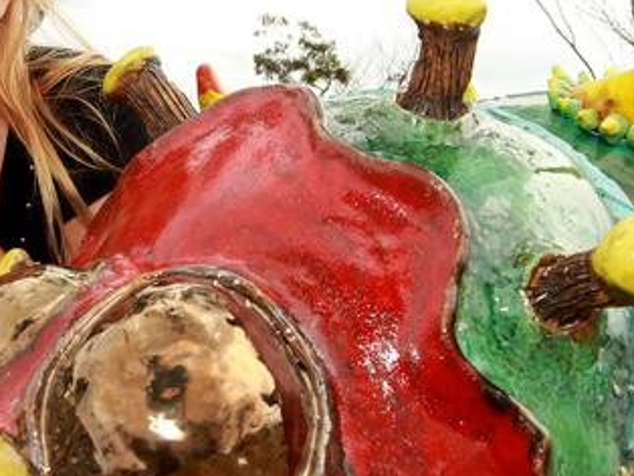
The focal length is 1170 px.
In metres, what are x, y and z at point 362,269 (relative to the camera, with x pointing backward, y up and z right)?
(-1.33, -0.04, 0.05)

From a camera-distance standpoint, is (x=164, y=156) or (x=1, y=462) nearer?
(x=1, y=462)

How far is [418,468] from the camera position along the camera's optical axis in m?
1.27

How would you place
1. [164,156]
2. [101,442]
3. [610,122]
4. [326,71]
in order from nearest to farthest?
[101,442] < [164,156] < [610,122] < [326,71]

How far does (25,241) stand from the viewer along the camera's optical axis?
8.07 ft

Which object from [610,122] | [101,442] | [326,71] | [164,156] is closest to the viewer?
[101,442]

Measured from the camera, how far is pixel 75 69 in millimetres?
2504

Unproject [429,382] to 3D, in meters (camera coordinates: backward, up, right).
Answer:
(-1.29, -0.16, 0.12)

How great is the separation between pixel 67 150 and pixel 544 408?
1.33 m

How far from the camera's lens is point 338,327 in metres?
1.29

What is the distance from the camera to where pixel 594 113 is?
74.9 inches

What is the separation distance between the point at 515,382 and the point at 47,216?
1240 millimetres

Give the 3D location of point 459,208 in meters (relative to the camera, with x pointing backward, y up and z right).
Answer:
(-1.37, 0.03, 0.16)

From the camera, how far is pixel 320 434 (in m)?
1.21

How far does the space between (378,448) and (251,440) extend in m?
0.18

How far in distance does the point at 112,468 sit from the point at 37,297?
25cm

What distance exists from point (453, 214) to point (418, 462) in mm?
290

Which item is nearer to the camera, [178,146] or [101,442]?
[101,442]

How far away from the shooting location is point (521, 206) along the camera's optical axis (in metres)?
1.43

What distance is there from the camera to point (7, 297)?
127 centimetres

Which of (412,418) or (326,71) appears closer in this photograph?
(412,418)

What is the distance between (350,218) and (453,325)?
0.57 ft

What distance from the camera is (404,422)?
4.16 feet
